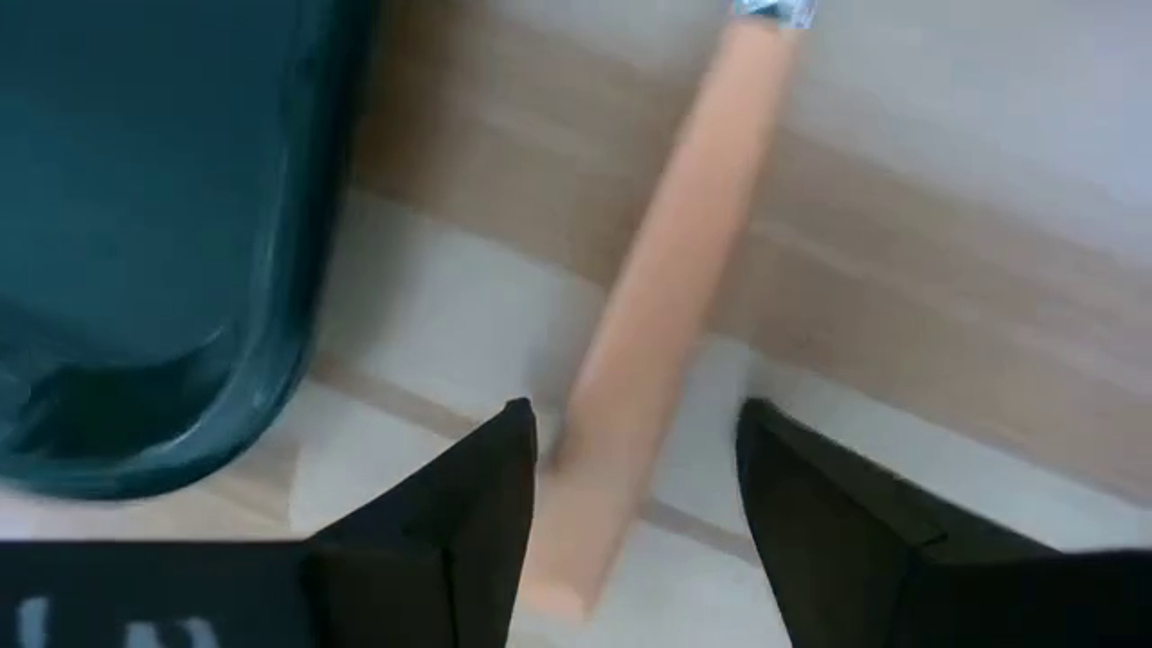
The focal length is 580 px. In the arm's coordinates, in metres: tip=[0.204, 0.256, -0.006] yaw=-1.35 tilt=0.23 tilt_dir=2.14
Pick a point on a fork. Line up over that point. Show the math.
Fork: at (670, 288)
Spot straight below the gripper: (636, 425)
Error right in the image ≈ 0.004 m
Error up in the image ≈ 0.028 m
Image right, in the arm's axes = (cos(yaw), sin(yaw)) = (cos(-1.35), sin(-1.35)) = (0.219, -0.976)
Image up, in the arm's axes = (-sin(yaw), cos(yaw)) = (0.976, 0.219)
Move = error right * image right + error up * image up = 0.004 * (0.219, -0.976) + 0.028 * (0.976, 0.219) = (0.028, 0.002) m
New position = tip + move = (0.204, 0.256) + (0.028, 0.002) = (0.232, 0.258) m
Distance to move = sqrt(0.028^2 + 0.002^2) = 0.028 m
Already lined up (within 0.02 m)? 0.028 >= 0.02, so no
